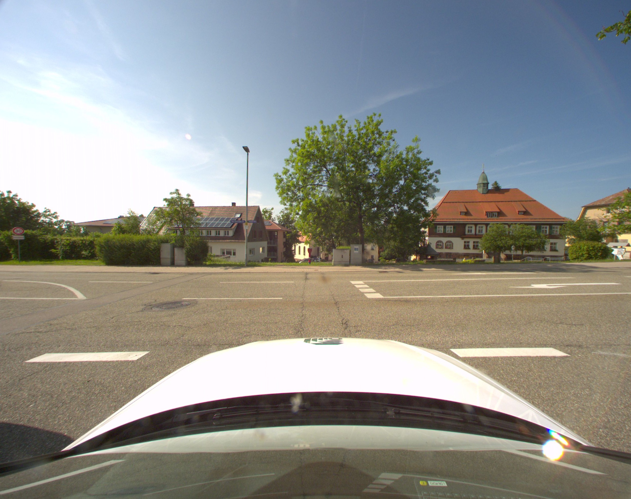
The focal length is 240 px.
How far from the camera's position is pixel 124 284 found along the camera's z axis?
9.55m

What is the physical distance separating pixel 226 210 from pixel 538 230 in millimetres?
65553

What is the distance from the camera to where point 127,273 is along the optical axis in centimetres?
1336

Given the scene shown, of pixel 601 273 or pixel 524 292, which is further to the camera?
pixel 601 273

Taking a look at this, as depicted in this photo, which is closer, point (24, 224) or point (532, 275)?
point (532, 275)

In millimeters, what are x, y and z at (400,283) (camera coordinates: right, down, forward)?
(3185, 1385, 9334)

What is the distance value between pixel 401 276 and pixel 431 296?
4297mm

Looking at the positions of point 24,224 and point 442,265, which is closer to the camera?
point 442,265

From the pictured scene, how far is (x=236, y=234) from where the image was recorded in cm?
3954

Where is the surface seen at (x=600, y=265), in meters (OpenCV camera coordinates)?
(19.59, 1.18, 16.46)

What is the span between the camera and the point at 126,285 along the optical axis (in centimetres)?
941

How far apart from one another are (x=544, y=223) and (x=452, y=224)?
17808 millimetres

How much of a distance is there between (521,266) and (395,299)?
13.9m

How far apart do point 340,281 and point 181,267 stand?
11.5 metres

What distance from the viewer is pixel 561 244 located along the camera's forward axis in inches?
1993

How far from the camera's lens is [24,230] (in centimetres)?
1942

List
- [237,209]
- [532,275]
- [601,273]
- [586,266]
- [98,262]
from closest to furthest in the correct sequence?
[532,275], [601,273], [586,266], [98,262], [237,209]

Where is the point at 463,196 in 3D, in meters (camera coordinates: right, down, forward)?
(36.27, -12.80, 59.51)

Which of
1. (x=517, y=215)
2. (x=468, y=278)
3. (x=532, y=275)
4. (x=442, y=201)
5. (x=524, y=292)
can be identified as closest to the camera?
(x=524, y=292)

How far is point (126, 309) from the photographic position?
5792mm

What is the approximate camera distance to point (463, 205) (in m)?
57.5

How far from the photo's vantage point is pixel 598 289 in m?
8.11

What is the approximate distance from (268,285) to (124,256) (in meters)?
13.9
